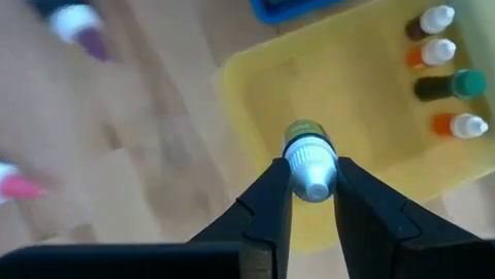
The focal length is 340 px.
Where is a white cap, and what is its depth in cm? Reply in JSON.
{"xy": [436, 19], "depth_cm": 22.6}
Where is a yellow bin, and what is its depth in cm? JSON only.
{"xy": [328, 74], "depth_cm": 26.2}
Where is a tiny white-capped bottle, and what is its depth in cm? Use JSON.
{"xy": [464, 126], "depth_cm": 23.2}
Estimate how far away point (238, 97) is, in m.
0.225
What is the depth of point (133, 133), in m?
0.252
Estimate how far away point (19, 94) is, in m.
0.245
